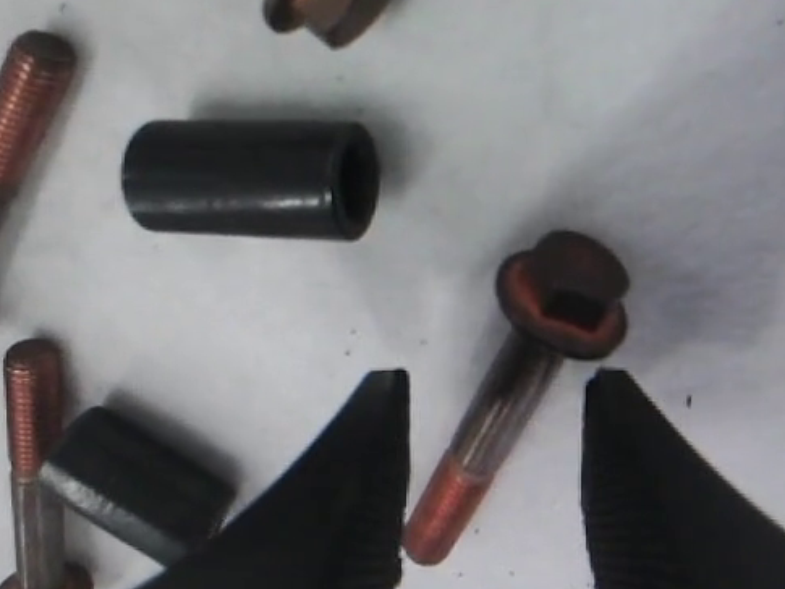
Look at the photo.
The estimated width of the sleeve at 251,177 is 1.7 centimeters.
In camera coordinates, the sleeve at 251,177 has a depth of 11.4 centimeters.
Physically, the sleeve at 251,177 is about 3.7 centimeters in length.
